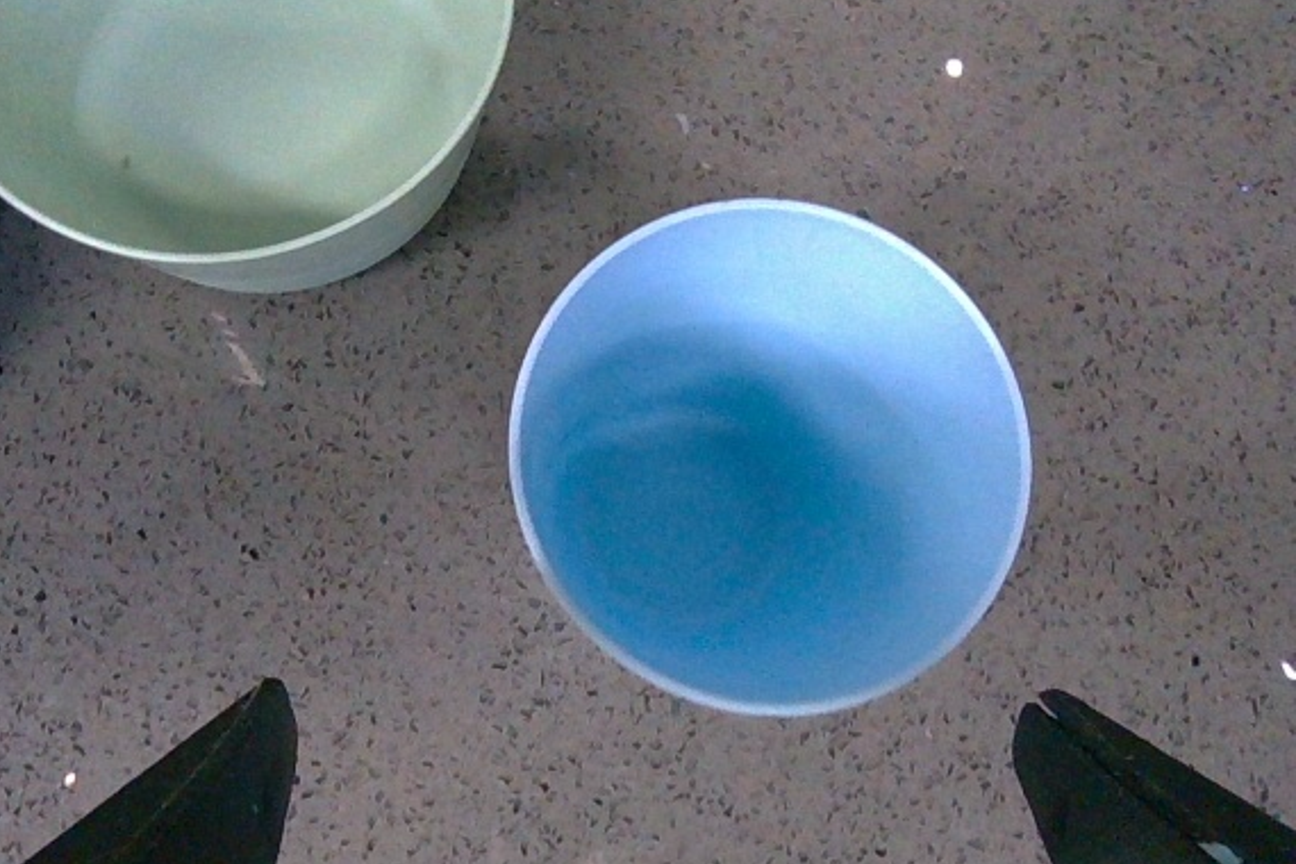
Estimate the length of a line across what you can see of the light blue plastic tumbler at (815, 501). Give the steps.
Real size ~ 7.6 cm
Opposite edges: (584, 270), (955, 641)
Size in the image = sqrt((955 - 584)**2 + (641 - 270)**2) = 525 px
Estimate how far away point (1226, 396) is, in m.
0.227
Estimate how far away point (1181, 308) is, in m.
0.231
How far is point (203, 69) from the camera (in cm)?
22.0
